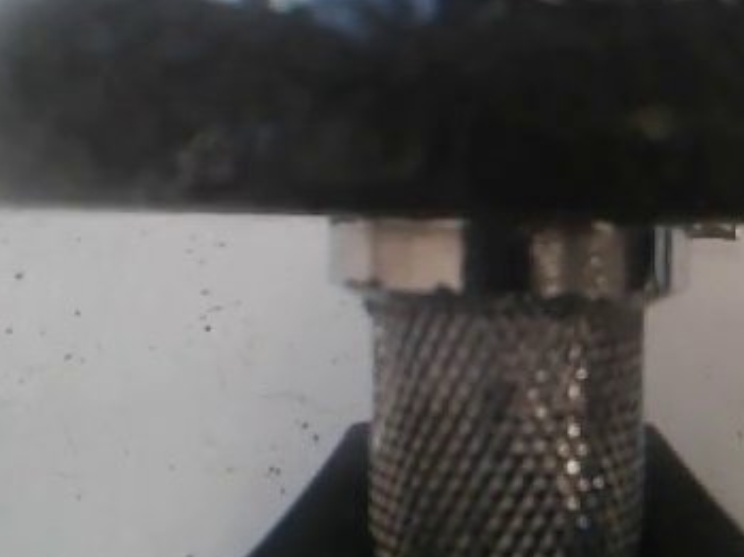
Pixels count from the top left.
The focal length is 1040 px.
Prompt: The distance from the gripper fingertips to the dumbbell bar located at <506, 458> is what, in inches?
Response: Around 1.6 in, I'd say.

